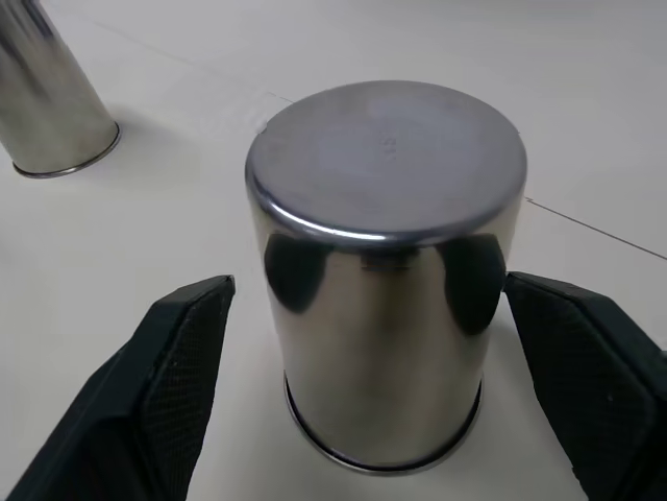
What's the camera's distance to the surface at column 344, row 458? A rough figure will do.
0.11 m.
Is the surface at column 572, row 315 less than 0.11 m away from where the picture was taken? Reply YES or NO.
YES.
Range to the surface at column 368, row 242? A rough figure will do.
0.07 m.
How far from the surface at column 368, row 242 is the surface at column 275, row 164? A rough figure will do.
0.03 m.
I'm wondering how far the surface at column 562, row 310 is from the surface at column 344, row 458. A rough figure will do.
0.07 m.
